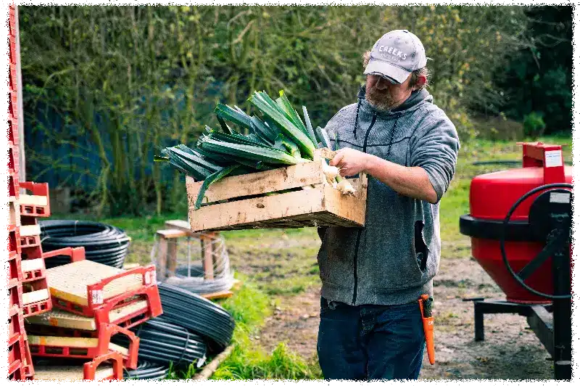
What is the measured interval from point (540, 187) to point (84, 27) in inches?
317

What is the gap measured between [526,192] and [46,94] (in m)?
8.41

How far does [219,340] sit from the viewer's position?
5.47 metres

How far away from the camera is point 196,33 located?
11.0 meters

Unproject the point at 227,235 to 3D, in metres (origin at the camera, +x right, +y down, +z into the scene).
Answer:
(-0.93, 0.63, 10.59)

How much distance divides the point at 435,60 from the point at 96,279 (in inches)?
322

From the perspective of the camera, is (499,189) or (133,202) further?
(133,202)

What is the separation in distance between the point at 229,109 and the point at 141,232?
25.4ft

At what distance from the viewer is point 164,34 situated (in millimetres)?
10922

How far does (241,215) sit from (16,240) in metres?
1.37

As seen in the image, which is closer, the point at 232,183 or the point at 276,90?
the point at 232,183

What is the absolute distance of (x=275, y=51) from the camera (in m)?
11.6

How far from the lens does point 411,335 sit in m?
3.21

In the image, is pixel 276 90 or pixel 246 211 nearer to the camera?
pixel 246 211

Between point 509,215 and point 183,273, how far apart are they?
3795 millimetres

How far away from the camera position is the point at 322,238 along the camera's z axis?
11.3ft

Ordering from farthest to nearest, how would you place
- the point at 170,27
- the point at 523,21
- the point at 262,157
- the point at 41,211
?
the point at 523,21 > the point at 170,27 > the point at 41,211 > the point at 262,157

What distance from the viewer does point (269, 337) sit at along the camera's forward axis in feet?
20.4

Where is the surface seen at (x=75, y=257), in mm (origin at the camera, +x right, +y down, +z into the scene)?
(-1564, 474, 5215)

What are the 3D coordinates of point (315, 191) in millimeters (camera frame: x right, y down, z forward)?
(97, -4, 2775)

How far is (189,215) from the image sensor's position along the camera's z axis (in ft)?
10.2

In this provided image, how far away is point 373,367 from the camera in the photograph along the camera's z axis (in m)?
3.25

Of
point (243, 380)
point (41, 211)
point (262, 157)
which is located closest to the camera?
point (262, 157)
